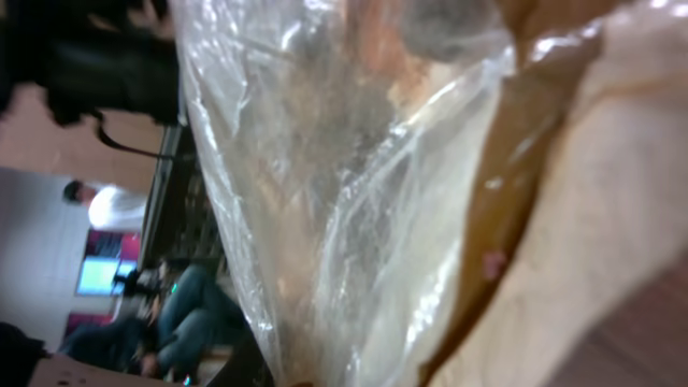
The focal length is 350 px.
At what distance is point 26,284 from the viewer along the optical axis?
2631 mm

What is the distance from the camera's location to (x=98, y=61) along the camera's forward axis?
0.847 feet

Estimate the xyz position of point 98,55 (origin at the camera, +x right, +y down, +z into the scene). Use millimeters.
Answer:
(-181, -102, 257)

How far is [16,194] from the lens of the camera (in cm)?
253.9

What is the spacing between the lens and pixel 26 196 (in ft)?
8.397

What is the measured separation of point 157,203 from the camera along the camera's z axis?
43.7 centimetres

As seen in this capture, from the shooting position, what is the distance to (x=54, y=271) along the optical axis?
2.677 m

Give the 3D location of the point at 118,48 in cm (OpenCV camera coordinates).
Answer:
(-16.9, -10.9, 26.2)

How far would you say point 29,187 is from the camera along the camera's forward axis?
2.556 meters

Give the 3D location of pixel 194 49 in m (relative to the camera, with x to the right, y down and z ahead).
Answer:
(-0.100, -0.096, 0.235)

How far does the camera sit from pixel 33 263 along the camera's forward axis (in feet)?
8.635

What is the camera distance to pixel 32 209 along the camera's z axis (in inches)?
101.69

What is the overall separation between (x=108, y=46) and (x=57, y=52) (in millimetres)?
32
